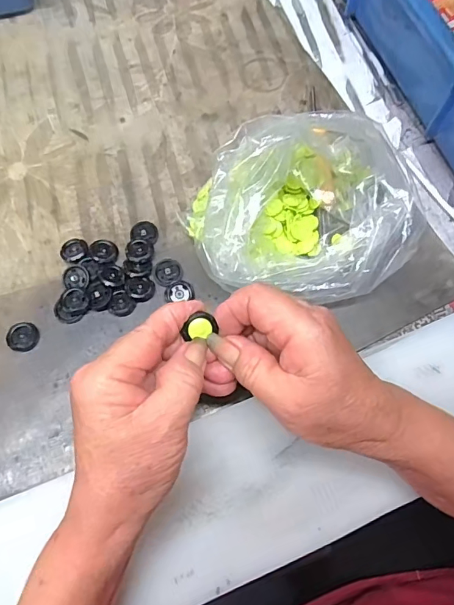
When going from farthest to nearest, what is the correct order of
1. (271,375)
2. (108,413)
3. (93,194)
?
1. (93,194)
2. (271,375)
3. (108,413)

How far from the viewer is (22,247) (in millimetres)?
334

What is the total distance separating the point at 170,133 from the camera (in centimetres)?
37.3

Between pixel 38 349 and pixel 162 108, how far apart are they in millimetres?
220

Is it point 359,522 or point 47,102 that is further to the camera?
point 47,102

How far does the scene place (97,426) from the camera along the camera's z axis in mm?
207

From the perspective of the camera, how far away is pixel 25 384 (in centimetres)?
29.9

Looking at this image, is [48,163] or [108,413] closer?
[108,413]

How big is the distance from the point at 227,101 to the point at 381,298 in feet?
0.678

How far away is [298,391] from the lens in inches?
8.96

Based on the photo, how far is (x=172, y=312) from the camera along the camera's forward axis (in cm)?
24.0

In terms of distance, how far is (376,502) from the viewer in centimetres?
27.1

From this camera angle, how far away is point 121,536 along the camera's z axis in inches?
8.18

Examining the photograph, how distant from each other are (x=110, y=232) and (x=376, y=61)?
0.276m

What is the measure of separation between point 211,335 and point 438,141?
25.8 centimetres

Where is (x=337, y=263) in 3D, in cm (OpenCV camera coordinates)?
(7.4, -2.6, 30.7)

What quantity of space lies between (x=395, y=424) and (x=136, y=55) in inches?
14.22

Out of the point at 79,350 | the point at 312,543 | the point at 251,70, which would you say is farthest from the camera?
the point at 251,70

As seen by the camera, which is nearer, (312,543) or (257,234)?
(312,543)

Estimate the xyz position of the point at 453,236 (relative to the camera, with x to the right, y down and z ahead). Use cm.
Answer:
(17.3, -5.0, 34.9)

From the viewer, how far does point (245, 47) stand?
405 mm

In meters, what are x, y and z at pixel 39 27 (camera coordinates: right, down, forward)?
(-0.163, -0.240, 0.398)

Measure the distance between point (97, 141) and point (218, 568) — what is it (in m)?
0.315
